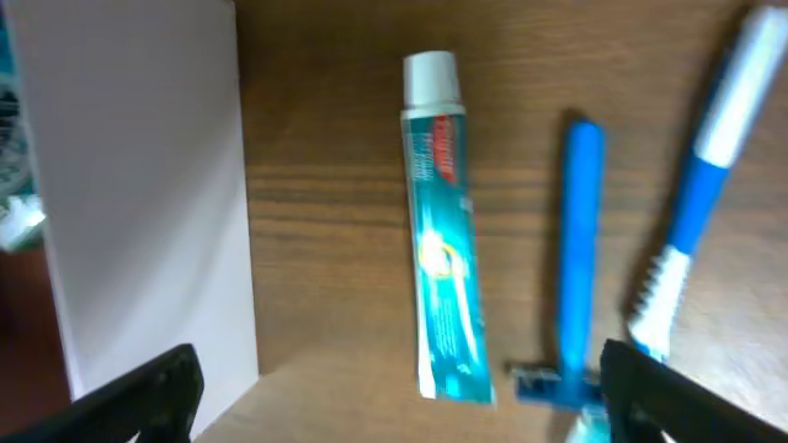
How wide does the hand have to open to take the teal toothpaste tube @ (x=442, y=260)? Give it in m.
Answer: 0.024 m.
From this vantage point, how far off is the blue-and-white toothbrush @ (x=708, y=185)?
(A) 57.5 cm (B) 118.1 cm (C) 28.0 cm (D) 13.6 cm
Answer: D
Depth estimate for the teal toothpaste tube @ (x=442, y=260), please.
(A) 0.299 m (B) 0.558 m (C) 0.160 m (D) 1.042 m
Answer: C
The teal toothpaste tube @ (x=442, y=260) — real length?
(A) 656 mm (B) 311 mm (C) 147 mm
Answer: C
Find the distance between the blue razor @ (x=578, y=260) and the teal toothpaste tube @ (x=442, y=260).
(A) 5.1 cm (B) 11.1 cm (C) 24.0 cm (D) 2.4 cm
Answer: A
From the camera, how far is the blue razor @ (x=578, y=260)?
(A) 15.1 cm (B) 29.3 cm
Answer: A
